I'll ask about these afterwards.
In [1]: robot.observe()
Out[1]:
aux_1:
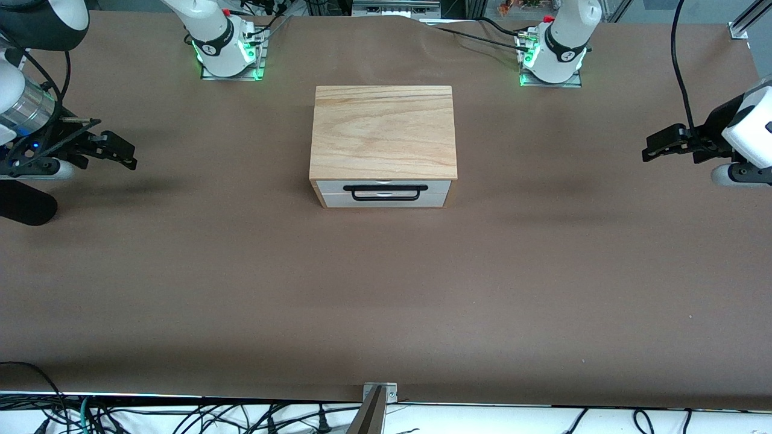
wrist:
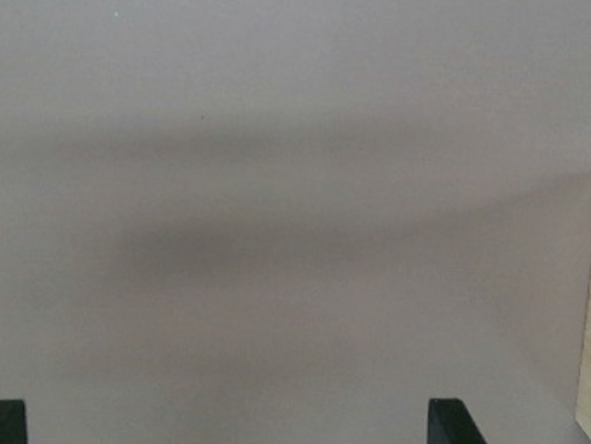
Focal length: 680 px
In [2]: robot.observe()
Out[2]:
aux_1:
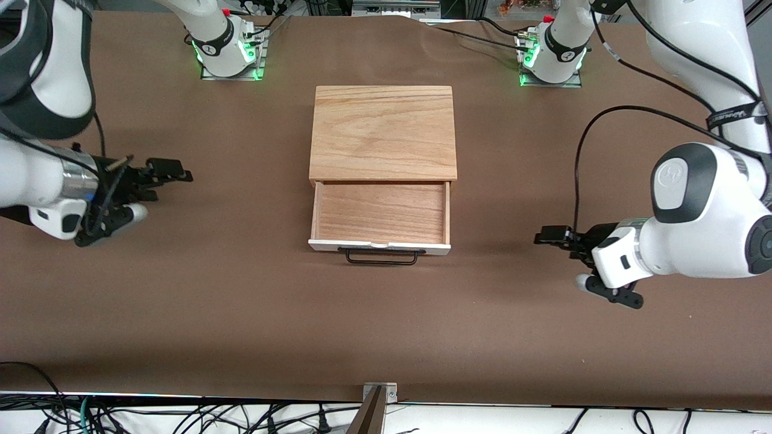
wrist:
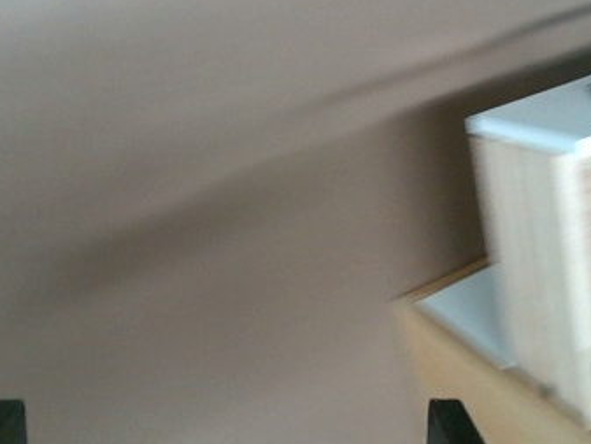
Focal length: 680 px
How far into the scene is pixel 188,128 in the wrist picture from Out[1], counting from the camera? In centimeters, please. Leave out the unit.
56.5

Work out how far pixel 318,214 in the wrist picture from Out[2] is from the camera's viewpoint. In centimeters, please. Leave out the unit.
47.3

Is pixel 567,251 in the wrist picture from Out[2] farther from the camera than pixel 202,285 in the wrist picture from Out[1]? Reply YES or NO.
NO

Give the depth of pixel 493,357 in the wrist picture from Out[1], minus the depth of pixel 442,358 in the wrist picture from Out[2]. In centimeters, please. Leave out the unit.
18.3

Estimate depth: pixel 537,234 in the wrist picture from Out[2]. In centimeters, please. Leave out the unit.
36.1

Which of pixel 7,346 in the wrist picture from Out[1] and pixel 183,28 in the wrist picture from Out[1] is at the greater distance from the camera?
pixel 7,346 in the wrist picture from Out[1]

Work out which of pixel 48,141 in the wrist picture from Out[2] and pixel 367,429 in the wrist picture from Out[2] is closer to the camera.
pixel 48,141 in the wrist picture from Out[2]

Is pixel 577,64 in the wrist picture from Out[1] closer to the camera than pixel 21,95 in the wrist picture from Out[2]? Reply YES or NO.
NO

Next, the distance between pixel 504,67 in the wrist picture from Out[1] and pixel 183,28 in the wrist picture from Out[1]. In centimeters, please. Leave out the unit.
27.1

